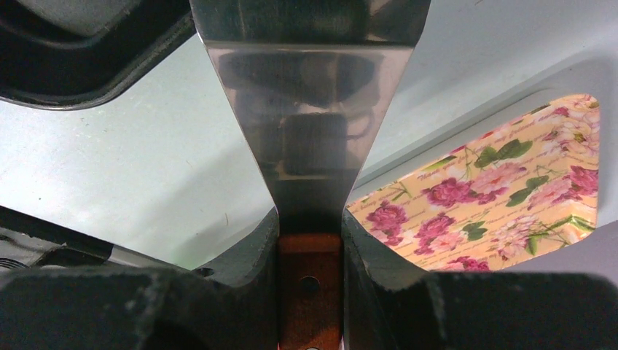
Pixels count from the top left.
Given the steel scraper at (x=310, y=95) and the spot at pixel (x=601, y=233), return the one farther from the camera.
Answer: the spot at pixel (x=601, y=233)
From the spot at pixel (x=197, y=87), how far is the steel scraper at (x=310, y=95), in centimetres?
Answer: approximately 9.2 centimetres
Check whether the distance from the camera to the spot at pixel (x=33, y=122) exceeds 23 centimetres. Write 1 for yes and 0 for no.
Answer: 0
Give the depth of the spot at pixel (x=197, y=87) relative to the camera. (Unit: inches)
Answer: approximately 5.9 inches
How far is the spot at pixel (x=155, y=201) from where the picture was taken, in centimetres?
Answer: approximately 20.7 centimetres
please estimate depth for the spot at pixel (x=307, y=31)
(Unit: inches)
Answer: approximately 2.7 inches
